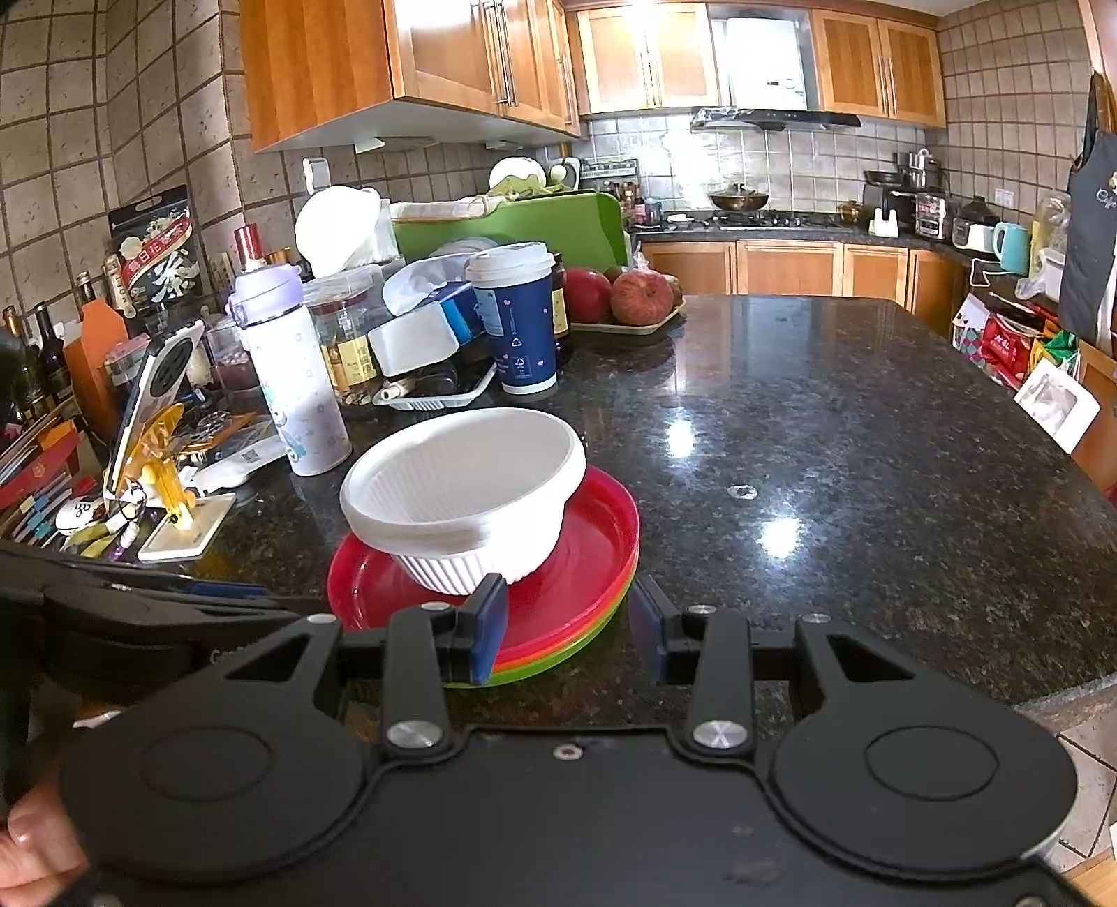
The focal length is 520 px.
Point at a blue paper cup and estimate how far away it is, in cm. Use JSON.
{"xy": [509, 278], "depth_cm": 47.6}
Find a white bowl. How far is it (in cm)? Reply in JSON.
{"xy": [463, 495], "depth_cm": 31.7}
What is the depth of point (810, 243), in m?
2.343
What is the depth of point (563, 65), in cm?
193.0
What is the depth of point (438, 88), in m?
0.813
